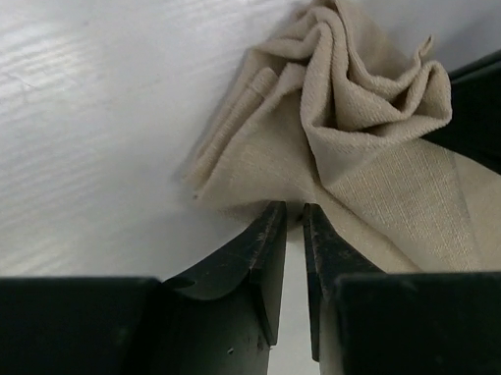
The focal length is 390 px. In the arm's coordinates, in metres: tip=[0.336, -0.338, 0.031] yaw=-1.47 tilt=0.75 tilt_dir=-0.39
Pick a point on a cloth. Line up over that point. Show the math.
Cloth: at (327, 112)
Where the gripper would land: (291, 206)
Gap right in the picture ≈ 0.008 m
Gap up in the picture ≈ 0.038 m
Picture right, in the arm's axes = (cos(yaw), sin(yaw)) = (cos(-1.47), sin(-1.47)) = (0.101, -0.995)
Picture up, in the arm's axes = (-sin(yaw), cos(yaw)) = (0.995, 0.101)
Move = gap right * picture right + gap up * picture up = 0.008 * (0.101, -0.995) + 0.038 * (0.995, 0.101) = (0.039, -0.004) m
Target = tip + move = (0.336, -0.338) + (0.039, -0.004) = (0.375, -0.342) m
Distance to move = sqrt(0.039^2 + (-0.004)^2) = 0.039 m
Lined up before the move (within 0.02 m)? 0.039 >= 0.02, so no
